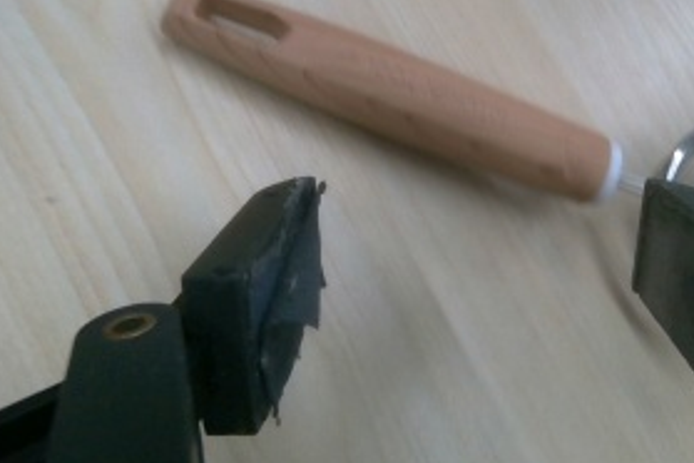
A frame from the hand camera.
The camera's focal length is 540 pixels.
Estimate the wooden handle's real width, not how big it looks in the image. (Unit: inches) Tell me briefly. Roughly 0.9 inches.
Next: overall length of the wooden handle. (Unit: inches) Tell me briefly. 5.0 inches, roughly.
